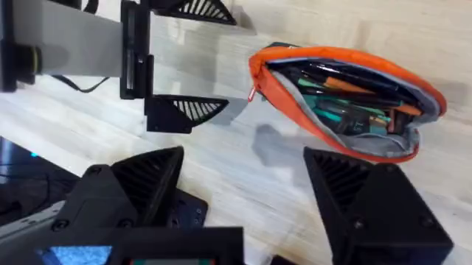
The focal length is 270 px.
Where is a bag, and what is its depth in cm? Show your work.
Pixel: (346, 96)
Edges: (262, 49), (419, 136)
Size in pixels = √((419 − 262)² + (136 − 49)²) = 179 px
Actual size ≈ 21.0 cm
Depth = focal length × actual size ÷ size in pixels = 270 × 21.0 ÷ 179 = 31.7 cm
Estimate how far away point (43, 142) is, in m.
0.57
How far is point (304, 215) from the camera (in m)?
0.40
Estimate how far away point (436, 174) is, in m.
0.34
